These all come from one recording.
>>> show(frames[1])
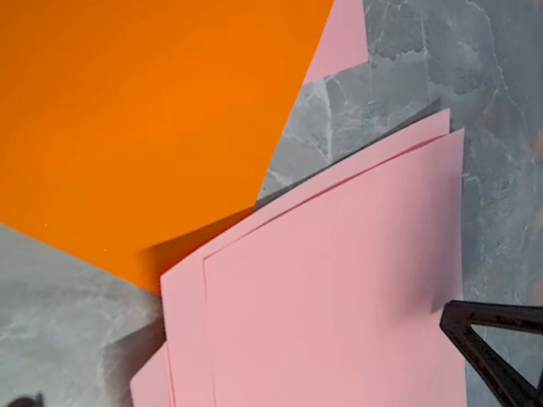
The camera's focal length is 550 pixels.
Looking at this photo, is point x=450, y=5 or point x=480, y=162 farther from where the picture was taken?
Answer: point x=480, y=162
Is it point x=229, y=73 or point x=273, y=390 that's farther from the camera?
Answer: point x=273, y=390
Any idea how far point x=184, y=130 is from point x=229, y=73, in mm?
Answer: 27 mm
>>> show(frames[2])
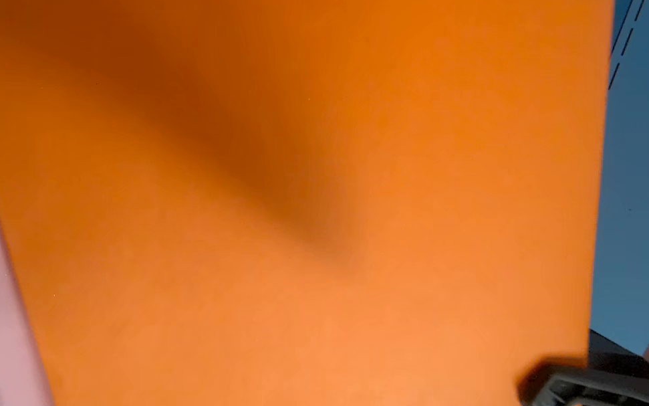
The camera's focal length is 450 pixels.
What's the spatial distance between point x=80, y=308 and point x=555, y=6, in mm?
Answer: 137 mm
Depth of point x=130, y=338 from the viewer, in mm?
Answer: 101 mm
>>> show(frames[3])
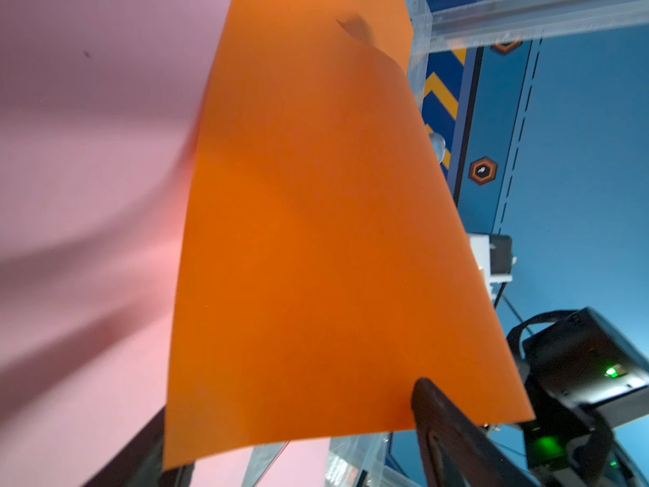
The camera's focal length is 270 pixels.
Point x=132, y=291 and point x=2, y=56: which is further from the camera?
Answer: point x=132, y=291
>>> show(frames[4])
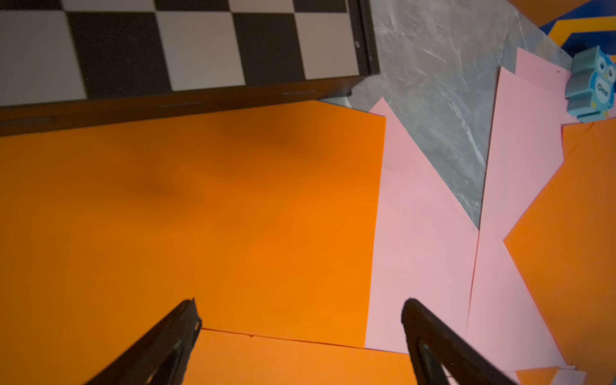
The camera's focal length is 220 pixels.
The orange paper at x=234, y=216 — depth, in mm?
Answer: 150 mm
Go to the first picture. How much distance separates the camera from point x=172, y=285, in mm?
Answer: 188 mm
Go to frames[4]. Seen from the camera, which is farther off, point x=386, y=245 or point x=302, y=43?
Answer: point x=386, y=245
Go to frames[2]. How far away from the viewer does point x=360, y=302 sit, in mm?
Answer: 132 mm
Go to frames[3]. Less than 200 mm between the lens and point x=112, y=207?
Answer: yes
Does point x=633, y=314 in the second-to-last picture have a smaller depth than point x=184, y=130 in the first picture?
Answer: no
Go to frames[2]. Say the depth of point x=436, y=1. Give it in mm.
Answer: 113 mm
